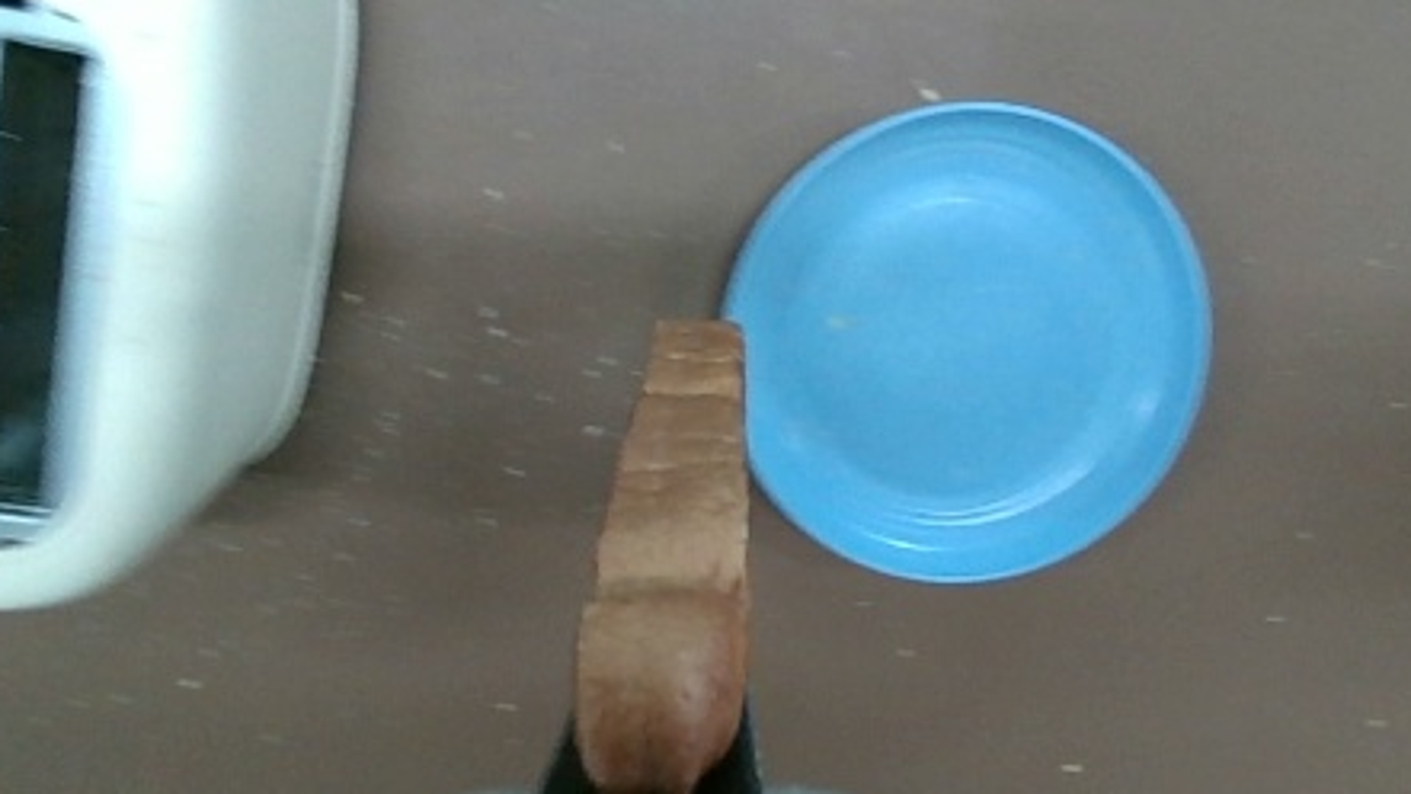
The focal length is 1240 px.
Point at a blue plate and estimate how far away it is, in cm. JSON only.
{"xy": [967, 302], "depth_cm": 51.3}
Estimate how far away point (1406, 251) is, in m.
0.539
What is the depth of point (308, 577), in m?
0.511
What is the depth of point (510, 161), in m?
0.492
